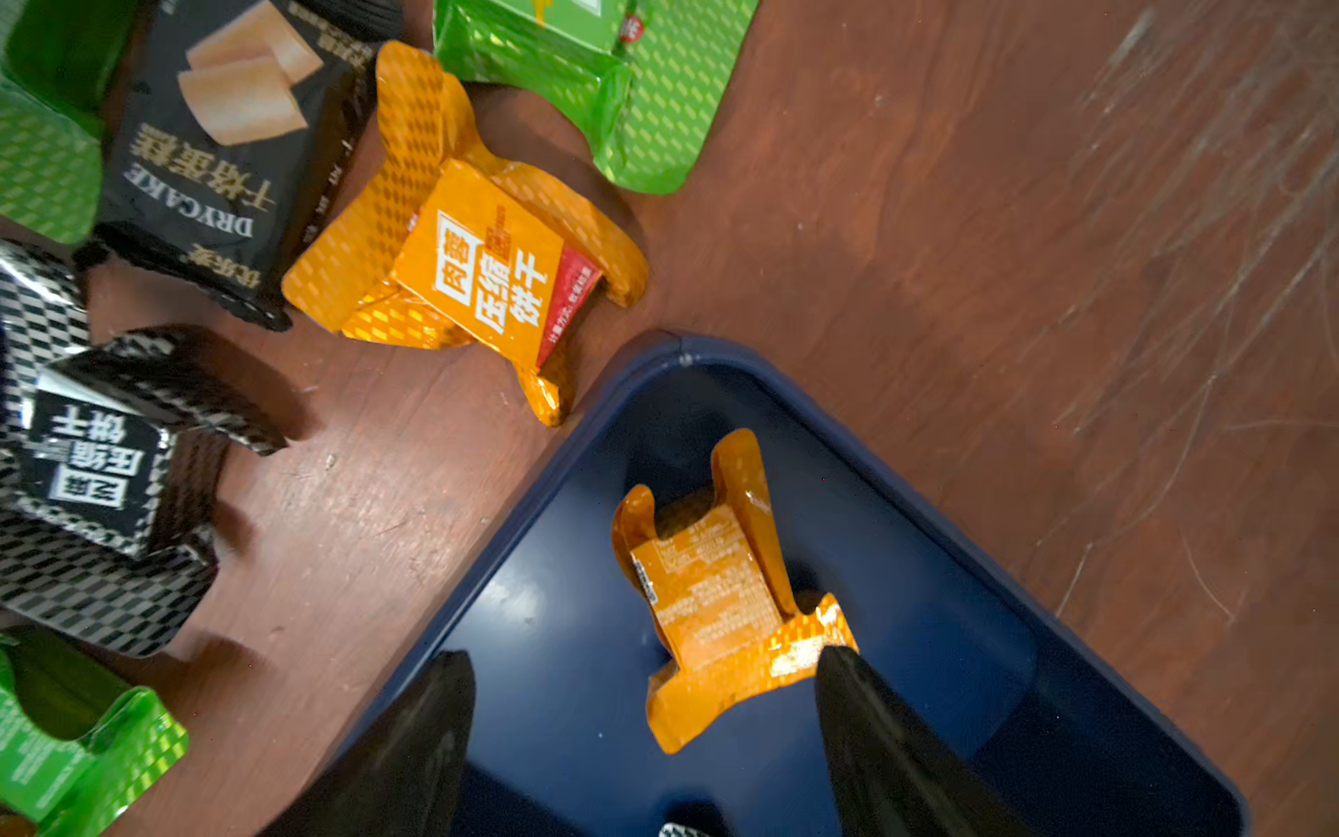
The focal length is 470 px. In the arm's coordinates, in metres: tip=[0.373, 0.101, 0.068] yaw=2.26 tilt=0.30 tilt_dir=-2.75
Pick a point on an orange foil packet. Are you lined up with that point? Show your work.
Orange foil packet: at (714, 602)
Going straight down, the gripper lands at: (643, 589)
Offset right in the image ≈ 0.020 m
Offset up in the image ≈ -0.005 m
Image right, in the arm's axes = (cos(yaw), sin(yaw)) = (cos(2.26), sin(2.26)) = (-0.636, 0.772)
Image up, in the arm's axes = (-sin(yaw), cos(yaw)) = (-0.772, -0.636)
Move = offset right · image right + offset up · image up = 0.020 · (-0.636, 0.772) + (-0.005) · (-0.772, -0.636) = (-0.009, 0.019) m
Target = tip + move = (0.373, 0.101) + (-0.009, 0.019) = (0.364, 0.120) m
Distance to move = √((-0.009)² + 0.019²) = 0.021 m
Lined up (within 0.02 m)? 0.021 ≥ 0.02, so no
